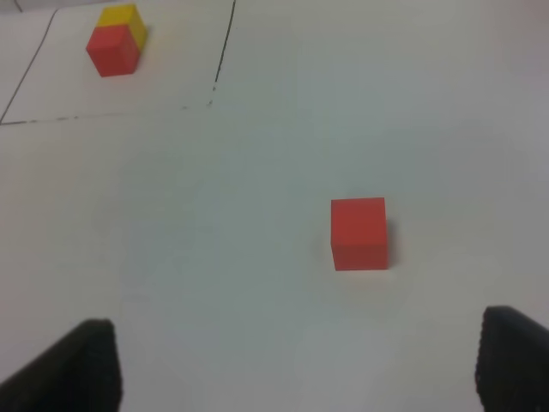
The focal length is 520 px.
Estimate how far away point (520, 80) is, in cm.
48.4
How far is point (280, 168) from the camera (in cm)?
46.9
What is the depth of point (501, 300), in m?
0.360
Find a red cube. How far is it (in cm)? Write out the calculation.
Location: (359, 233)
Opposite edges: (358, 198), (360, 270)
Size in pixels = sqrt((360 - 358)^2 + (270 - 198)^2) = 72 px
True size ≈ 5.3 cm
Distance = focal length * true size / size in pixels = 520 * 5.3 / 72 = 38.3 cm
